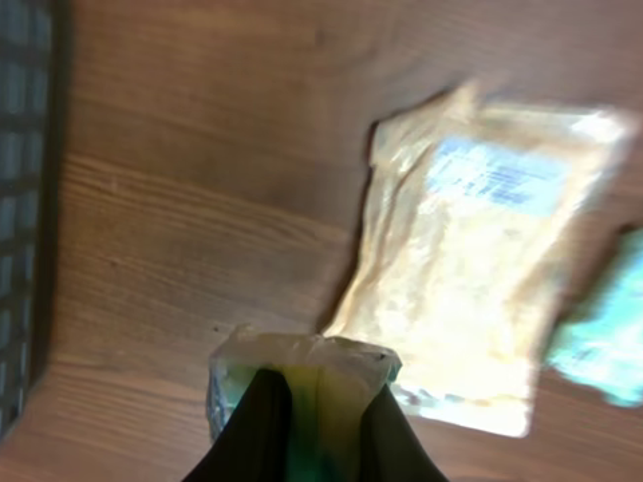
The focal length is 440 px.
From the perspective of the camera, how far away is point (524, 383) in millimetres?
304

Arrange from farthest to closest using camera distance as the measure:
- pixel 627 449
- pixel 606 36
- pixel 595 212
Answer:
pixel 627 449, pixel 595 212, pixel 606 36

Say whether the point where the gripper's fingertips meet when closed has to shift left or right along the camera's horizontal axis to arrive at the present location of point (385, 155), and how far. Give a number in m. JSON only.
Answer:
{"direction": "right", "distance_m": 0.042}

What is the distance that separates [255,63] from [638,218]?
28.0 cm

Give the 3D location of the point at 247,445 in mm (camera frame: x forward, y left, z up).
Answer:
(60, 10, -29)

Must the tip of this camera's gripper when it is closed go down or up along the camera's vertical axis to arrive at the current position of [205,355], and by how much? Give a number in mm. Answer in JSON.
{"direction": "down", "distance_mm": 56}

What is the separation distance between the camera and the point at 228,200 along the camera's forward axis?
310 millimetres

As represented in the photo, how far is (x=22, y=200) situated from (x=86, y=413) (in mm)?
199

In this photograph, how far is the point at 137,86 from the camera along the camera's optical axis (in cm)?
29.5

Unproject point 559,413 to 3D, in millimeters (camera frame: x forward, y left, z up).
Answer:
(335, -184, -133)

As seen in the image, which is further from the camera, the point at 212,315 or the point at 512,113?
the point at 212,315

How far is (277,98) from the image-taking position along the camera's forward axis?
0.292m

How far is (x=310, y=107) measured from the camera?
0.292 metres

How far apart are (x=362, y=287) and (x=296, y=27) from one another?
0.175m

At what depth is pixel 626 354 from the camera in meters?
0.297

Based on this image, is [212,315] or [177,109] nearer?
[177,109]

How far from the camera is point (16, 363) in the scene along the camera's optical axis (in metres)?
0.290

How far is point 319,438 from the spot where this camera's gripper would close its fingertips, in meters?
0.028

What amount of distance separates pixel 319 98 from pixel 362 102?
29mm

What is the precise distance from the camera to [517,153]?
25.7 centimetres

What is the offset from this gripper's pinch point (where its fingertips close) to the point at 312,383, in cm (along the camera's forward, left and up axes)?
(-1.5, 0.0, 0.8)

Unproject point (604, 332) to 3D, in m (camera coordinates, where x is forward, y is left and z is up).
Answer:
(0.294, -0.192, -0.062)

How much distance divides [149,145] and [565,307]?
31.9 centimetres

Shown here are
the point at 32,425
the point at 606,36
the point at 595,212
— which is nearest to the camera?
the point at 606,36

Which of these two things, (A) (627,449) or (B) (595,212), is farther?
(A) (627,449)

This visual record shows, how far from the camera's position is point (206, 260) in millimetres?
322
